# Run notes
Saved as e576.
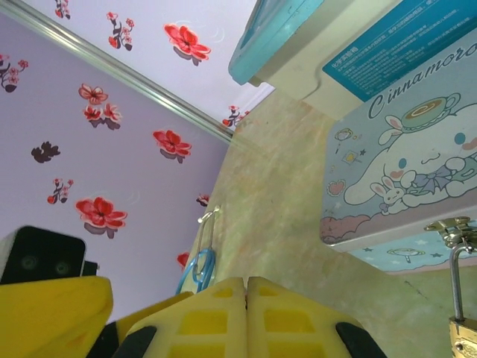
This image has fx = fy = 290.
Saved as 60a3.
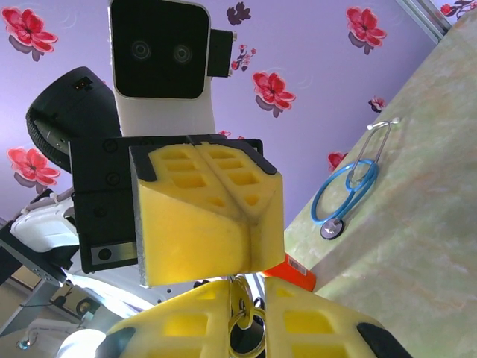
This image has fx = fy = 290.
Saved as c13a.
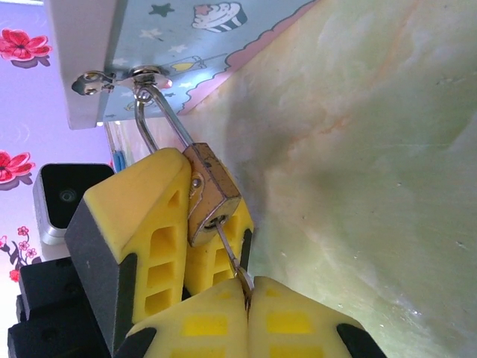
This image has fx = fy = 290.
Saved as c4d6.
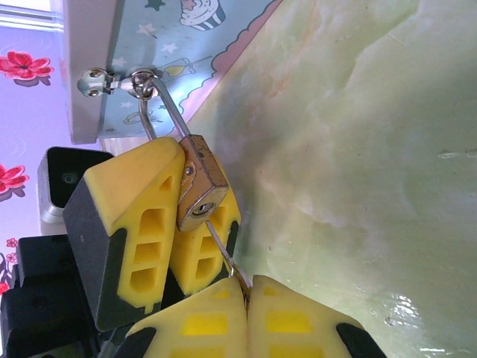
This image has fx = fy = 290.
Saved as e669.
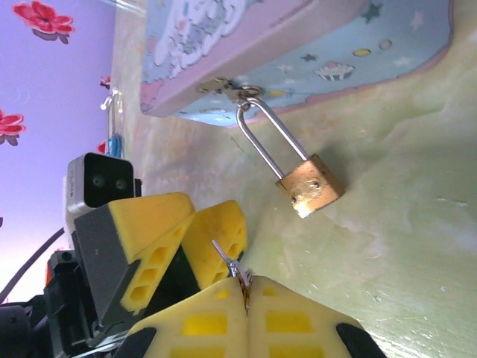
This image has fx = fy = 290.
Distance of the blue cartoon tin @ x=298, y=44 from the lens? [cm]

about 10.4 cm

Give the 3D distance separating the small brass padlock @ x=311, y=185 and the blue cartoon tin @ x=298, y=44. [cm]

about 7.1 cm

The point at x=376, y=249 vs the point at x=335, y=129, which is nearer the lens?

the point at x=376, y=249

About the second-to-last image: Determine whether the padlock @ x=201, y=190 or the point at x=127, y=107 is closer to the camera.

the padlock @ x=201, y=190

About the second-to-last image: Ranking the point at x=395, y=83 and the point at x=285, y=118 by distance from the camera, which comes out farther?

the point at x=285, y=118

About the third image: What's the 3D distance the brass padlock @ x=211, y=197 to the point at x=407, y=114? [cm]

about 6.0 cm

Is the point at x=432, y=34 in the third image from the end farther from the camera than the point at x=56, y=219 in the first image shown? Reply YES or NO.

NO

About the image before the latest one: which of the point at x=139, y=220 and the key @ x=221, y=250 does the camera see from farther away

the key @ x=221, y=250

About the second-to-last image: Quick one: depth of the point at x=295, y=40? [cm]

about 10.9 cm

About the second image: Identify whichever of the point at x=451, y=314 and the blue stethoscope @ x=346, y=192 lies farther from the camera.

the blue stethoscope @ x=346, y=192

